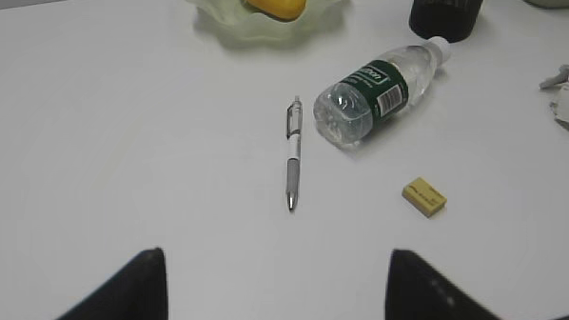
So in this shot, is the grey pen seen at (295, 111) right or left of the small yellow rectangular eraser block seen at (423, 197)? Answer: left
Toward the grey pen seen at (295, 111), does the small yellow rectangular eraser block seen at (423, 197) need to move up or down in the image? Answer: up
